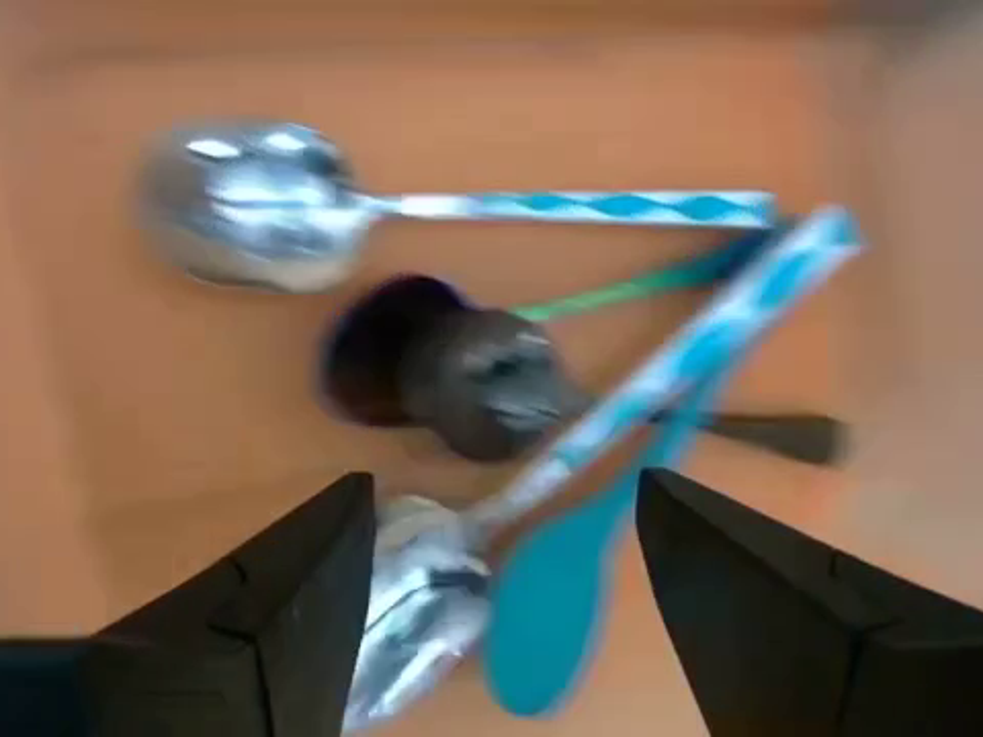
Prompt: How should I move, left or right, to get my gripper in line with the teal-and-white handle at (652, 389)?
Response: The teal-and-white handle at (652, 389)? right.

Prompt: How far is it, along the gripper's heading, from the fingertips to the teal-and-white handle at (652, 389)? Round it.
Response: 8 centimeters ahead.

